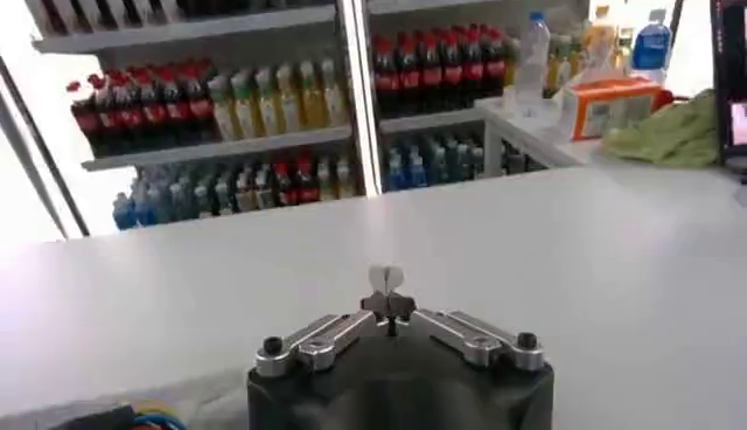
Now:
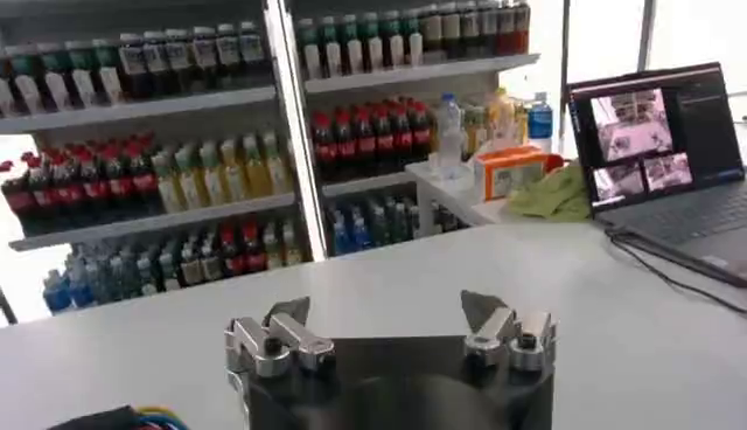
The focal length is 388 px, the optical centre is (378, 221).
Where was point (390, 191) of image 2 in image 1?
[451, 131]
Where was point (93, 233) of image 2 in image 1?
[154, 157]
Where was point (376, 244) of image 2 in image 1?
[433, 185]
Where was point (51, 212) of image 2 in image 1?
[116, 134]
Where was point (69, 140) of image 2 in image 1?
[130, 62]
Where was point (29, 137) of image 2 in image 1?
[95, 58]
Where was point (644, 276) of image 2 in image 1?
out of view
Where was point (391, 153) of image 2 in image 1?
[458, 87]
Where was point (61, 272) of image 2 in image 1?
[127, 195]
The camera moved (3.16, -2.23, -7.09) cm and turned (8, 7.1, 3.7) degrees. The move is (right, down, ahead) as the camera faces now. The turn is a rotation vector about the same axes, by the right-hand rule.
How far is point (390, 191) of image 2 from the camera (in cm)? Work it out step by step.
Same point in image 1: (451, 131)
Lens distortion: small
Without the rotation = (451, 131) rotated by (-8, -7.1, -3.7) degrees = (397, 185)
Shift in x = 397 - 390 = 7 px, too small to triangulate
Depth ≈ 164.0 cm
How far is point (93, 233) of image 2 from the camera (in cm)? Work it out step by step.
Same point in image 1: (154, 157)
Lens distortion: small
Without the rotation = (154, 157) rotated by (-8, -7.1, -3.7) degrees = (85, 226)
Shift in x = 85 - 93 = -8 px, too small to triangulate
Depth ≈ 123.3 cm
